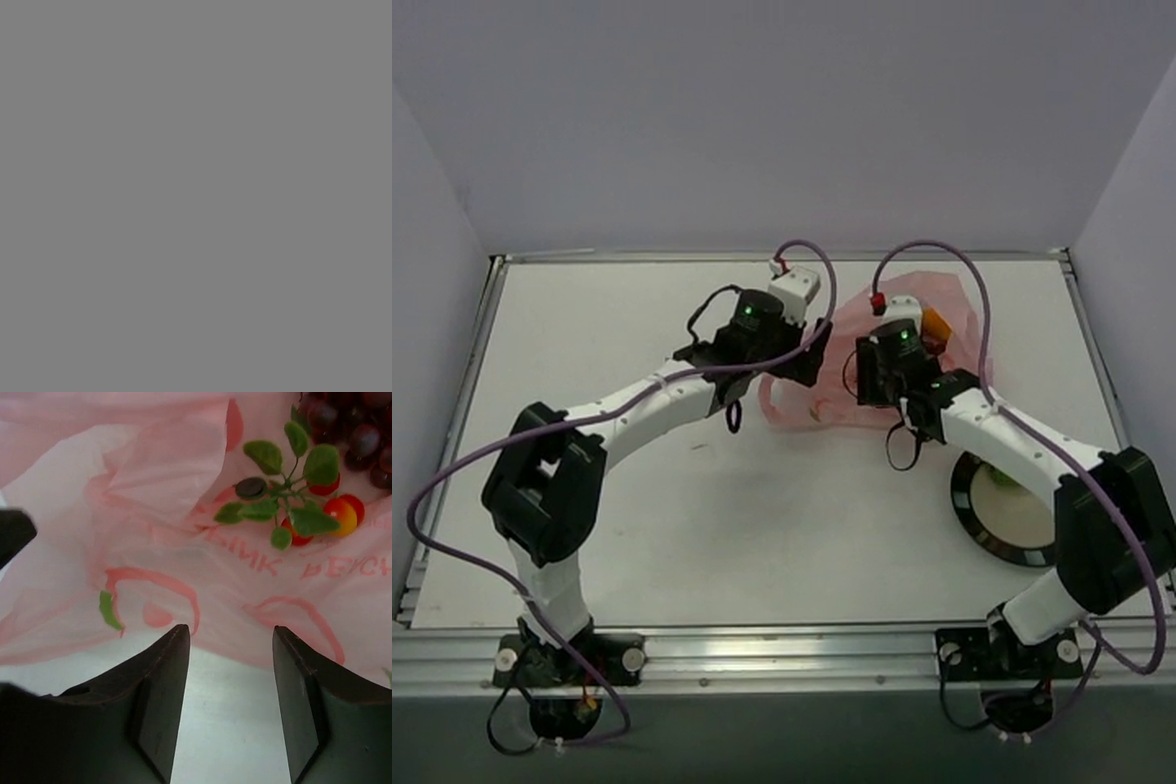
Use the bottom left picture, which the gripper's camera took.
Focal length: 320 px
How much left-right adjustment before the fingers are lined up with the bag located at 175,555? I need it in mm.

Left: 37 mm.

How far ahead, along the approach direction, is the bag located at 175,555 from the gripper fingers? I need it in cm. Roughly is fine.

7 cm.

